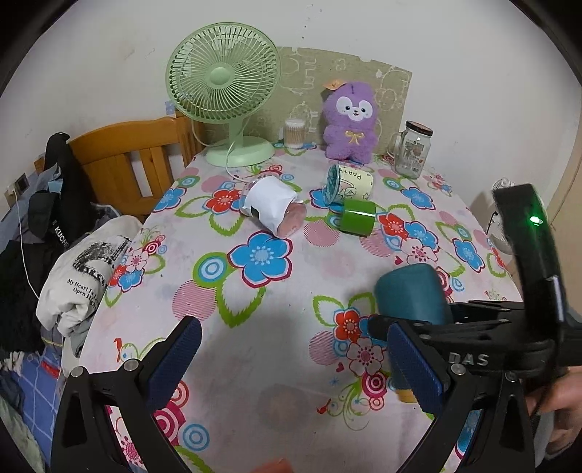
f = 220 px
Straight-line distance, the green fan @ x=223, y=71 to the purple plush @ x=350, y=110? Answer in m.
0.31 m

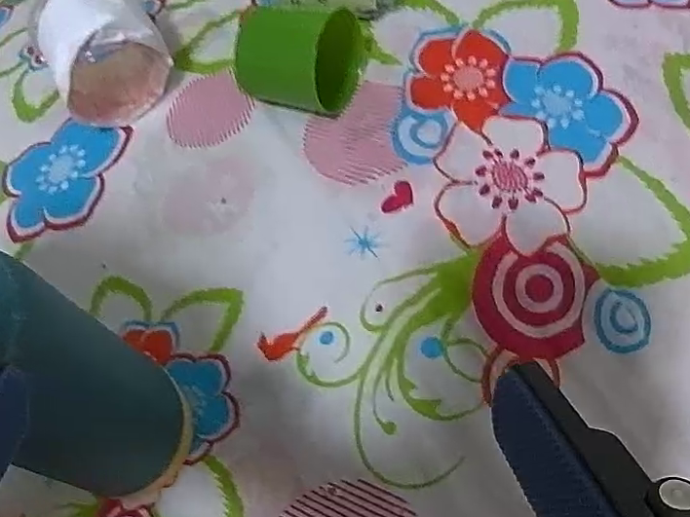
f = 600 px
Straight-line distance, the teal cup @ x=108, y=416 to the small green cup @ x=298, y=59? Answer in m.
0.17 m

